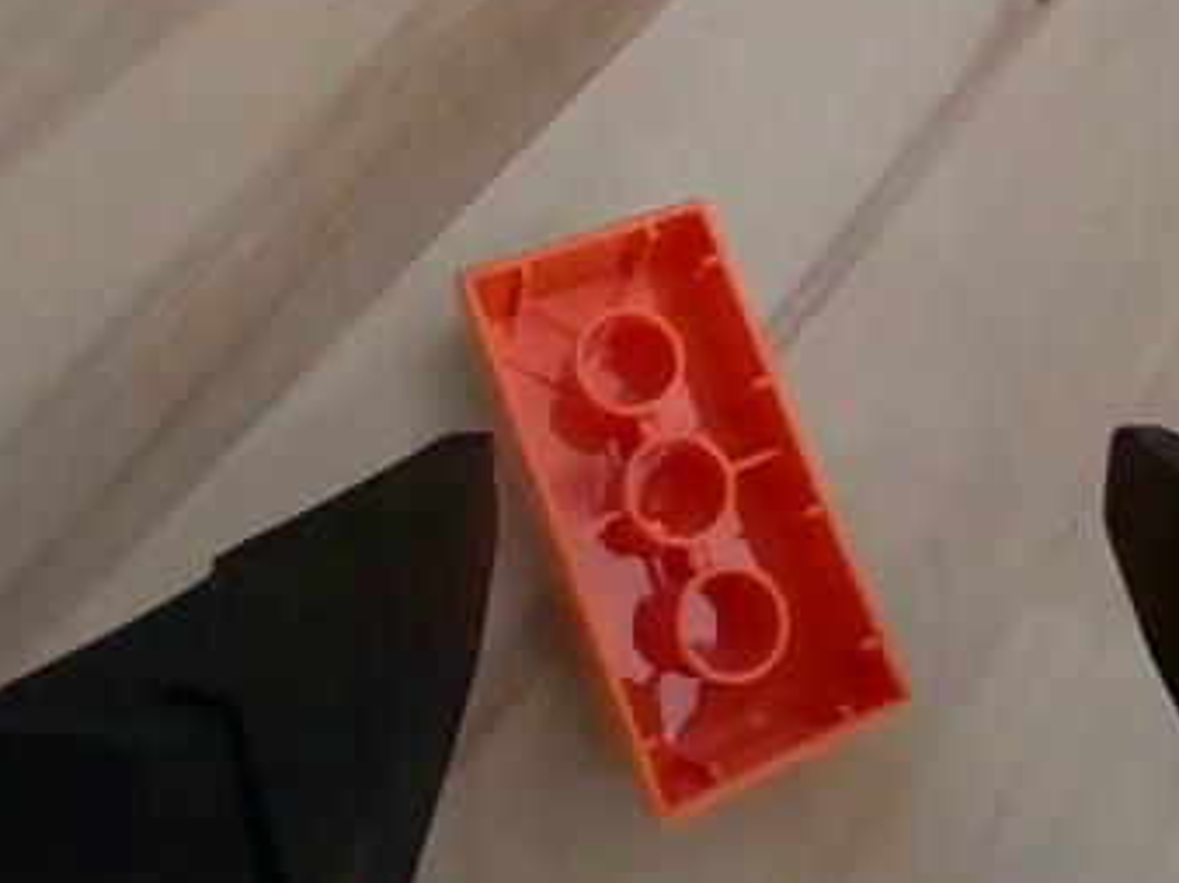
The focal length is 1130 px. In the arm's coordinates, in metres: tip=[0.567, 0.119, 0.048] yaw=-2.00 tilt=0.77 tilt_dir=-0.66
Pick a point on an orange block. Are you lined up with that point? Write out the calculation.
Orange block: pixel (732, 634)
Where the gripper would land if lowered straight down: (741, 519)
Gap right in the picture ≈ 0.000 m
Gap up in the picture ≈ -0.013 m
Picture right, in the arm's axes = (cos(yaw), sin(yaw)) = (cos(-2.00), sin(-2.00)) = (-0.416, -0.909)
Picture up, in the arm's axes = (-sin(yaw), cos(yaw)) = (0.909, -0.416)
Move = gap right × picture right + gap up × picture up = 0.000 × (-0.416, -0.909) + (-0.013) × (0.909, -0.416) = (-0.012, 0.005) m
Target = tip + move = (0.567, 0.119) + (-0.012, 0.005) = (0.555, 0.124) m
Length of the move = √((-0.012)² + 0.005²) = 0.013 m
Lined up (within 0.02 m)? 0.013 < 0.02, so yes
